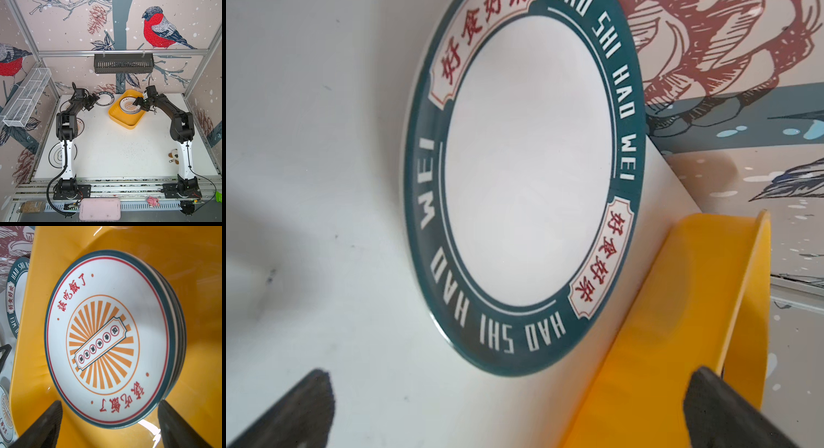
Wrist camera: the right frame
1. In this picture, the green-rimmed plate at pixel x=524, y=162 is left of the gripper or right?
right
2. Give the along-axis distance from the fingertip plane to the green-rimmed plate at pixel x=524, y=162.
about 4.0 inches
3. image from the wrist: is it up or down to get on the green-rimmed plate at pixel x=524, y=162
up
